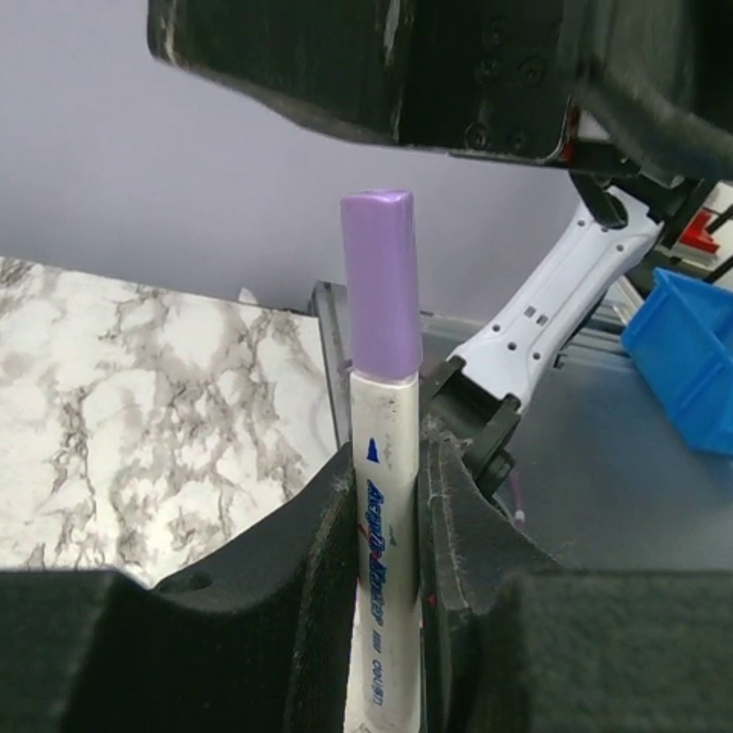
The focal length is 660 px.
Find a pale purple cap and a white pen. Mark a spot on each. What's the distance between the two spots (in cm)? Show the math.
Pale purple cap: at (382, 283), depth ≈ 10.8 cm
White pen: at (388, 518), depth ≈ 12.0 cm
Gap in the image plane ≈ 4.1 cm
Depth gap = 12.0 - 10.8 = 1.2 cm
Straight-line distance = √(gap in the image plane² + depth gap²) = √(4.1² + 1.2²) = 4.3 cm
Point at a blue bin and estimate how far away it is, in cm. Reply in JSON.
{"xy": [718, 361], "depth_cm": 75.1}
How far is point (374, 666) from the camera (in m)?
0.132
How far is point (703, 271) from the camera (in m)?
1.403
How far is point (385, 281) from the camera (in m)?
0.107
